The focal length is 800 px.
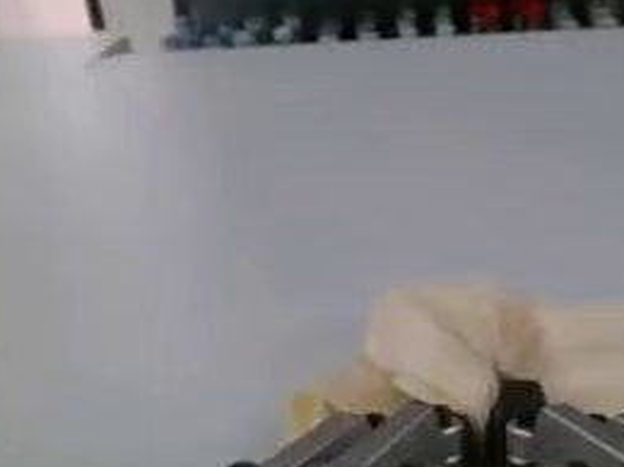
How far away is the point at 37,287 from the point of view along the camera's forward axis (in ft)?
1.199

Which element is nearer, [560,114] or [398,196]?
[398,196]

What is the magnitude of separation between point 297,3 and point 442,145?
49.80 inches

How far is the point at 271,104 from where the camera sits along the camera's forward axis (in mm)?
523

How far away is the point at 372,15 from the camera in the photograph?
5.025 feet

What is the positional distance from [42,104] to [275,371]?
35.8cm

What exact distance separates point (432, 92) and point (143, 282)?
0.240 metres

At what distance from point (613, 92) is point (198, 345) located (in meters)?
0.309

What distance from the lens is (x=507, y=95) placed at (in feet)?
1.619

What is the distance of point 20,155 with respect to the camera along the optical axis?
50.0 centimetres

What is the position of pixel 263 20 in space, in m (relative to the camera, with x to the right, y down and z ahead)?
(-0.090, -0.422, 1.590)

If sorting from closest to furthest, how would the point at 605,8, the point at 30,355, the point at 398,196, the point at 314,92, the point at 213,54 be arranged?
the point at 30,355 < the point at 398,196 < the point at 314,92 < the point at 213,54 < the point at 605,8

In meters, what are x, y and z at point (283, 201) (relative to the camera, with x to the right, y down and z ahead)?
(-0.013, -0.017, 0.405)

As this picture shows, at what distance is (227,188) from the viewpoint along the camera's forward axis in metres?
0.426

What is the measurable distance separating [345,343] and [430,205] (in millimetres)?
107

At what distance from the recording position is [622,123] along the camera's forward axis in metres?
0.434

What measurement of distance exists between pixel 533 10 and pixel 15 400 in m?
1.281

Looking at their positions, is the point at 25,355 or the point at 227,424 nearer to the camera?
the point at 227,424

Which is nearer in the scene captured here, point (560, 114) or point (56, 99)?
point (560, 114)

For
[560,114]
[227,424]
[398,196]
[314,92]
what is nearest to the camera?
[227,424]

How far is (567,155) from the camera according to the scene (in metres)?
0.409

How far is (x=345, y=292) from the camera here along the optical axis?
0.330 meters

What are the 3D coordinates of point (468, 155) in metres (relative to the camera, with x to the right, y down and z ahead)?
(0.086, -0.042, 0.424)
